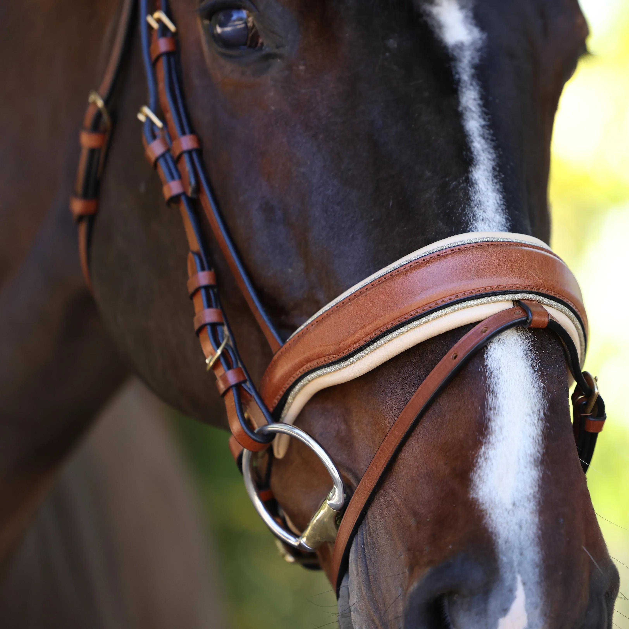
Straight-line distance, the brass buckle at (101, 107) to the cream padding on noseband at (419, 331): 28.9cm.
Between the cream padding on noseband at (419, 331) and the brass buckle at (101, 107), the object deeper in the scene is the brass buckle.
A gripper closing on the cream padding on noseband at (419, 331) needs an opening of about 4.1cm.
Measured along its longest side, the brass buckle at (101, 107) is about 2.9cm.
